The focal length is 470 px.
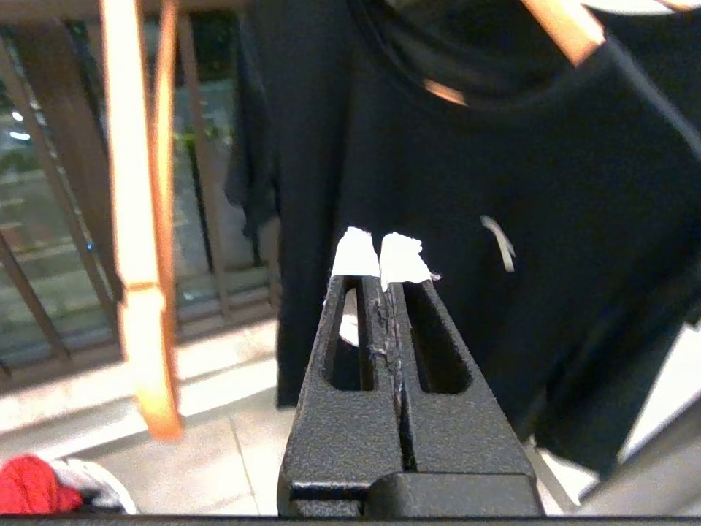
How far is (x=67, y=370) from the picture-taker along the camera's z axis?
1072 millimetres

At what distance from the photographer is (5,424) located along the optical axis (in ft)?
3.295

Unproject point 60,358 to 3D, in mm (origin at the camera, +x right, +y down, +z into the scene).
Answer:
(-673, 220, 1064)

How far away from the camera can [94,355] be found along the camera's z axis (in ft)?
3.545

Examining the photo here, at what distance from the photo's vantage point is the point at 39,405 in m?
1.031

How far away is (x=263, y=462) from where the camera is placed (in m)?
1.192

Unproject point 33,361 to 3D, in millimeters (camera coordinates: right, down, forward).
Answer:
(-733, 227, 1059)

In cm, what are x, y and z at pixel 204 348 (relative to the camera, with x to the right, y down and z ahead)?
(-35.0, 20.5, 111.6)

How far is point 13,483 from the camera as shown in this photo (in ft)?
2.637

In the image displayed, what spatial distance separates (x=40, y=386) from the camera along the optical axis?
106.0 cm

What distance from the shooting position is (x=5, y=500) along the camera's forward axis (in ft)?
2.589

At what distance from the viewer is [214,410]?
49.46 inches
